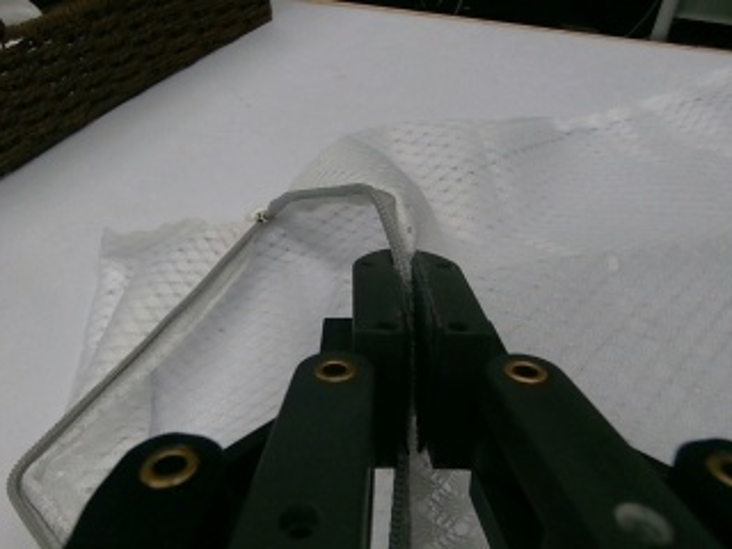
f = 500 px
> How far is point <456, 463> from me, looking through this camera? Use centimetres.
8.1 centimetres
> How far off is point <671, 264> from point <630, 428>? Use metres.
0.081 metres
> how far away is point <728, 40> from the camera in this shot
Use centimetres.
132.8 centimetres
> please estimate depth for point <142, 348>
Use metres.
0.191 metres
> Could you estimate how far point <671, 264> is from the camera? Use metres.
0.205 metres
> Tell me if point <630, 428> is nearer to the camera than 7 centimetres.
no
